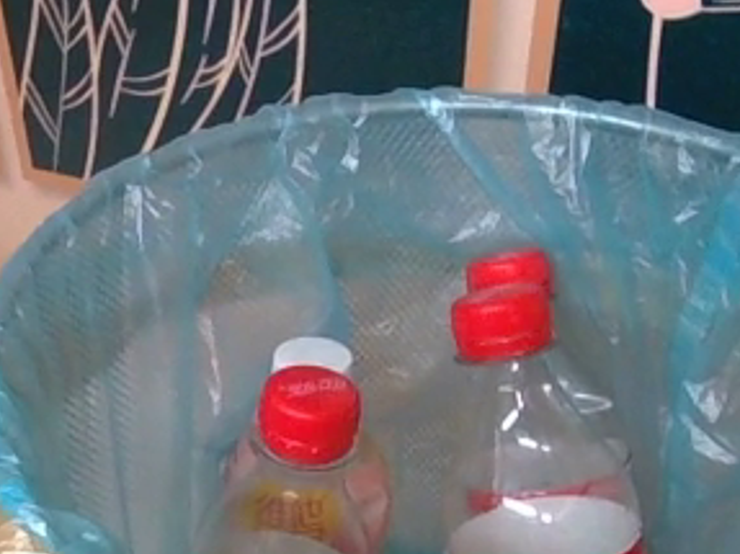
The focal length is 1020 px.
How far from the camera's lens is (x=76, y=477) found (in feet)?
0.946

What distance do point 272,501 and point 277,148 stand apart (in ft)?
0.401

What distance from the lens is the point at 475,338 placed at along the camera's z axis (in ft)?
1.057

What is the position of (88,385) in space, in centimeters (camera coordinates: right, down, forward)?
(-8.6, 3.3, 30.3)

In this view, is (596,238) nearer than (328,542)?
No

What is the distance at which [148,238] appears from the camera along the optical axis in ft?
1.076

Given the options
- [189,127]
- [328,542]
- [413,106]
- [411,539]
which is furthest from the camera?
[189,127]

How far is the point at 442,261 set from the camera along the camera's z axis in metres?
0.382

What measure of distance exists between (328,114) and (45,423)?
0.504ft

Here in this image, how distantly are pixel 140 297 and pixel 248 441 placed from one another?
0.059m

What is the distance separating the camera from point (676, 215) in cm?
35.3

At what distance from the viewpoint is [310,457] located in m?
0.298

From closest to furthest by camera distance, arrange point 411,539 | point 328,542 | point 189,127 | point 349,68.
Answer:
point 328,542
point 411,539
point 349,68
point 189,127

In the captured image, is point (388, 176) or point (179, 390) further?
point (388, 176)

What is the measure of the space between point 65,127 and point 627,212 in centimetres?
43.3

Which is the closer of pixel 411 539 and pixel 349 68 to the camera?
pixel 411 539

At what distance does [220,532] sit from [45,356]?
86 millimetres

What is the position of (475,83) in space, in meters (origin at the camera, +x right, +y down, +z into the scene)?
(0.052, -0.098, 0.549)

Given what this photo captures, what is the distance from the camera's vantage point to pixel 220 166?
1.137ft

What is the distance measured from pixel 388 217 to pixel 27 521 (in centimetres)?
20.3

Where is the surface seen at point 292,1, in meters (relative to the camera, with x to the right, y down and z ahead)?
(-0.043, -0.148, 0.564)

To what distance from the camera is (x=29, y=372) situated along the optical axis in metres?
0.266

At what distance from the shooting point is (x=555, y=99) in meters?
0.369
